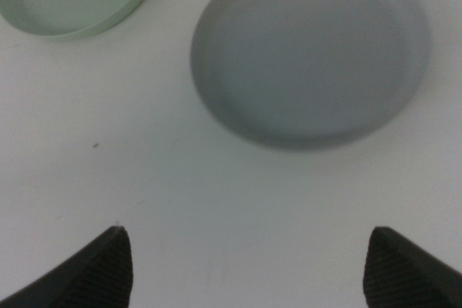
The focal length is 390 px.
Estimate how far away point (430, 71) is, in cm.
29.1
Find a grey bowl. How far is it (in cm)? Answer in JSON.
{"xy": [310, 69], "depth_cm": 31.4}
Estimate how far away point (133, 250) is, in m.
0.30
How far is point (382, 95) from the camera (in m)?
0.29
